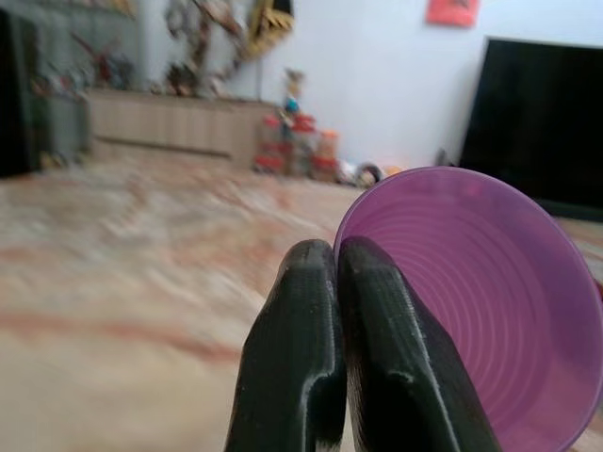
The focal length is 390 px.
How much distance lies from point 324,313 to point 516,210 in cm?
7.7

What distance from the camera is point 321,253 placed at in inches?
3.27

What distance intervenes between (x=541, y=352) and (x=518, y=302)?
0.02 meters

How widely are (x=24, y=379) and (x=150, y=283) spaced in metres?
0.15

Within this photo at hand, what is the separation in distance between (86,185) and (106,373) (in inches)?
23.95

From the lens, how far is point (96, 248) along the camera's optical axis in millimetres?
462

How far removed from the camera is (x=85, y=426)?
228 millimetres

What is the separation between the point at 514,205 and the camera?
0.11m

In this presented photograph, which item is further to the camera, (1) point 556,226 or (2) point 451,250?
(2) point 451,250

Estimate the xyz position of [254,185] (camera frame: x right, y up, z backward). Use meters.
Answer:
(-0.115, 0.094, -0.904)

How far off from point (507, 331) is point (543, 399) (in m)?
0.02

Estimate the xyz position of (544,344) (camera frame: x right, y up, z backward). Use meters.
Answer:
(0.068, -0.033, -0.108)

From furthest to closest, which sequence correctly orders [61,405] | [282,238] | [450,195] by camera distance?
[282,238], [61,405], [450,195]

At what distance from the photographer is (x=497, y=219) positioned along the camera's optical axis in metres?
0.12

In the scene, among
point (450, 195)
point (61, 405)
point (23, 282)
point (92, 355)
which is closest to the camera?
point (450, 195)

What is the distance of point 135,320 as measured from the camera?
1.099 feet

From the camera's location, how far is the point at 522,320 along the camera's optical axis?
0.381 ft

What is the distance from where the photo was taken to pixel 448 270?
0.13 meters

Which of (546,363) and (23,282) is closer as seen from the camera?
(546,363)

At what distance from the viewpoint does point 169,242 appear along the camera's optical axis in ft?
1.67

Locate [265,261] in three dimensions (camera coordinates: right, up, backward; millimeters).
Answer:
(-50, -46, -495)

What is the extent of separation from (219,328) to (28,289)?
0.18 meters

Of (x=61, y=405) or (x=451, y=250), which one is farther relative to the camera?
(x=61, y=405)
